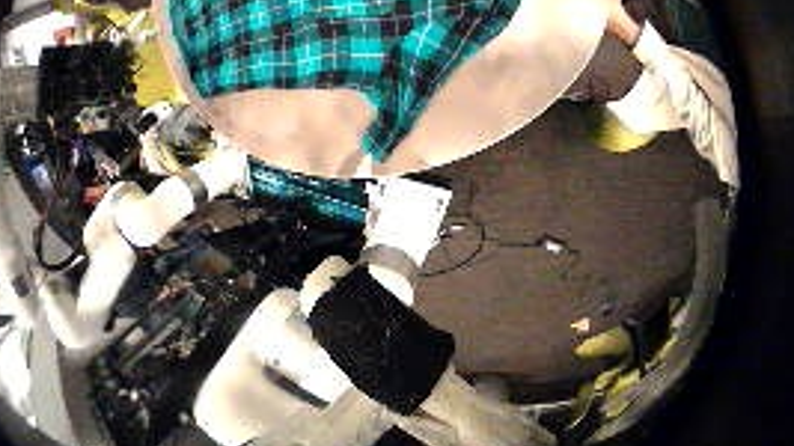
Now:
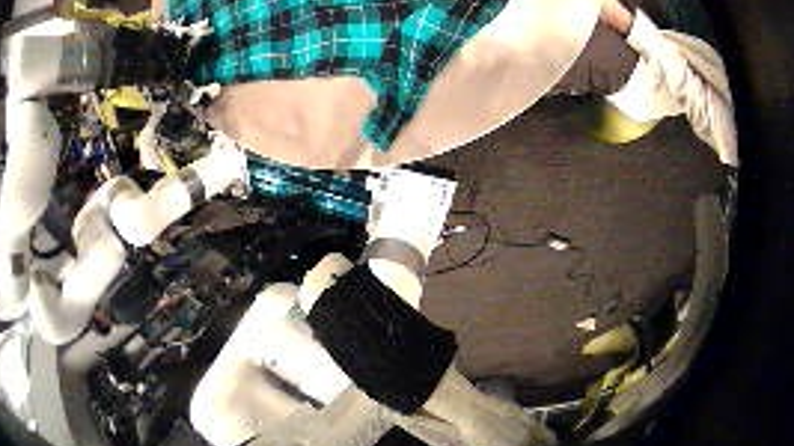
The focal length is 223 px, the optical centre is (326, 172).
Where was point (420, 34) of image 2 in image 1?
[421, 51]
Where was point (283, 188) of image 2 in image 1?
[284, 190]
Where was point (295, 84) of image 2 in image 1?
[295, 95]
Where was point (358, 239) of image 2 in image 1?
[357, 242]
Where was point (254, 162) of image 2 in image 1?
[255, 164]
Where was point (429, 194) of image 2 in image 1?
[425, 202]
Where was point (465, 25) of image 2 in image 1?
[466, 44]
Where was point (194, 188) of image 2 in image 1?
[197, 191]
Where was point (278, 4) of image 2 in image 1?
[278, 13]
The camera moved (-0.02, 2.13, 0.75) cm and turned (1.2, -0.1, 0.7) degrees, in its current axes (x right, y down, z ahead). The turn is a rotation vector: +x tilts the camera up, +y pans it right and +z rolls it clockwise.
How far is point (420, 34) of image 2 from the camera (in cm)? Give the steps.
In image 1: (421, 51)
Lens distortion: too large to triangulate
Depth ≈ 21.6 cm
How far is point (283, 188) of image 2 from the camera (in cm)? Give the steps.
In image 1: (284, 190)
Lens distortion: small
Corrected for the turn = (284, 190) rotated by (-1.2, 0.1, -0.7) degrees = (285, 195)
Disparity in y = 195 - 188 = 7 px, too small to triangulate
Depth ≈ 54.4 cm
